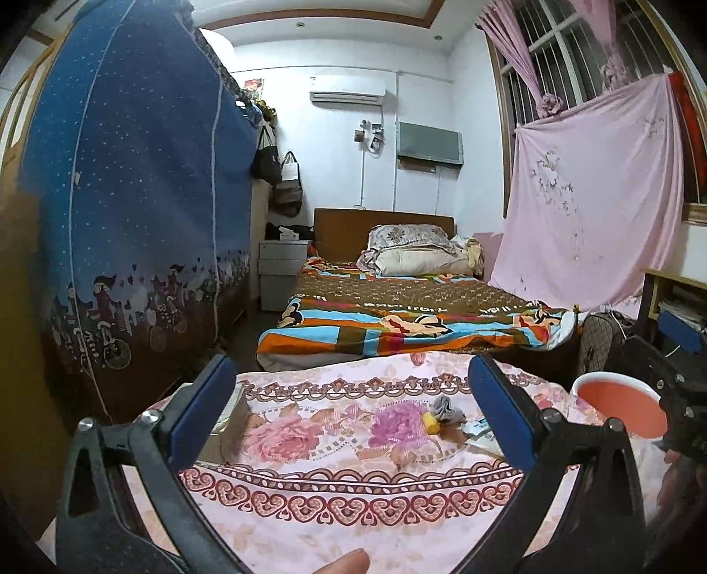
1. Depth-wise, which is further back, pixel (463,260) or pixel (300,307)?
pixel (463,260)
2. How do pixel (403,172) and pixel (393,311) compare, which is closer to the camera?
pixel (393,311)
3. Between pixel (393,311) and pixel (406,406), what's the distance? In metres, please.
0.84
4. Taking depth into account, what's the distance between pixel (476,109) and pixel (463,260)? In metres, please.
1.54
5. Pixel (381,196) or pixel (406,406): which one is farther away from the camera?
pixel (381,196)
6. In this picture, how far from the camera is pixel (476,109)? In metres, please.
2.05
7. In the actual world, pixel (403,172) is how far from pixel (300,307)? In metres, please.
2.12
